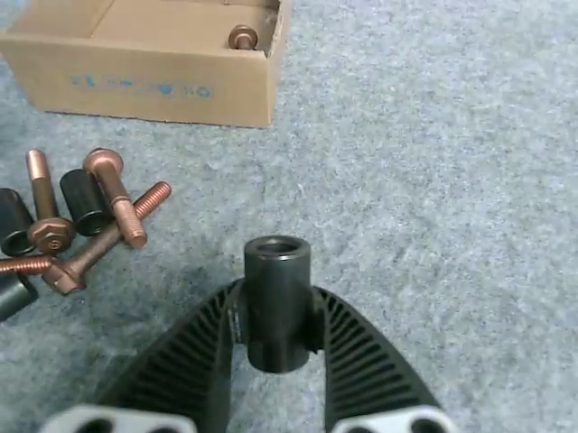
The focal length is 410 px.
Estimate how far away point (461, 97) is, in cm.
27.7
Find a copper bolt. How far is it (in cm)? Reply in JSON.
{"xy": [244, 38], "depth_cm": 28.6}
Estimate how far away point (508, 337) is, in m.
0.179
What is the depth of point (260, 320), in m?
0.117
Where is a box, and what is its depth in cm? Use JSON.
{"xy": [141, 59], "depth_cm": 22.0}
